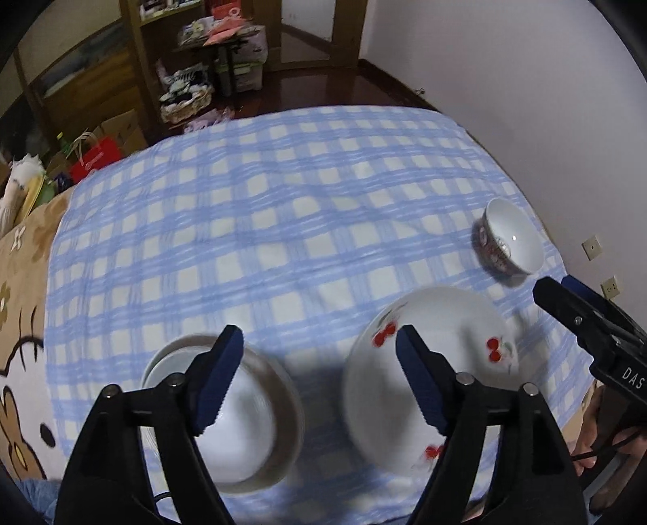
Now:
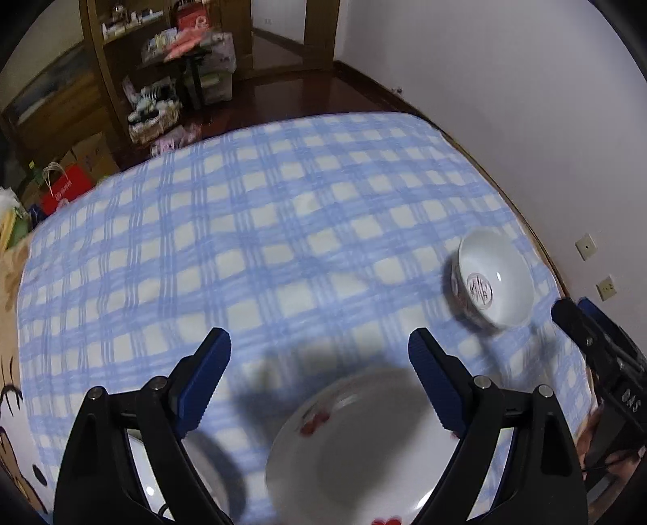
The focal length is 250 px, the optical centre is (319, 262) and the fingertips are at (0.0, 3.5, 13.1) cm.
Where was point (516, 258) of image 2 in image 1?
[531, 229]
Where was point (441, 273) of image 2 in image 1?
[470, 232]
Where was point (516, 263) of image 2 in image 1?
[531, 233]
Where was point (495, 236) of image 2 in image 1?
[512, 206]
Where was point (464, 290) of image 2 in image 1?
[492, 239]
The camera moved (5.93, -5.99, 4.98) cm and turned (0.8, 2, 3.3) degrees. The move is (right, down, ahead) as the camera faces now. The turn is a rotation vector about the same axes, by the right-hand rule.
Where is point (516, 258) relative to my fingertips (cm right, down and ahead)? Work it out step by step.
Match in image 1: (531, 229)
Lens distortion: too large to triangulate
Estimated depth ~ 22.0 cm
Right of the camera ~ 22.6 cm
Down from the camera ~ -0.5 cm
From the fingertips = (right, down, depth) - fingertips = (22.6, -0.5, 22.0) - (0.0, 3.5, 13.1) = (22.6, -4.0, 8.9) cm
Is that point where the fingertips would close? no
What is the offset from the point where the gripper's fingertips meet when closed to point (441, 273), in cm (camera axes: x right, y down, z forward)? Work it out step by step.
Match in image 1: (470, 232)
Lens distortion: too large to triangulate
Estimated depth ~ 25.1 cm
Right of the camera ~ 13.3 cm
Down from the camera ~ 1.1 cm
From the fingertips = (right, down, depth) - fingertips = (13.3, 1.1, 25.1) - (0.0, 3.5, 13.1) = (13.3, -2.4, 12.0) cm
Is that point where the fingertips would close? no
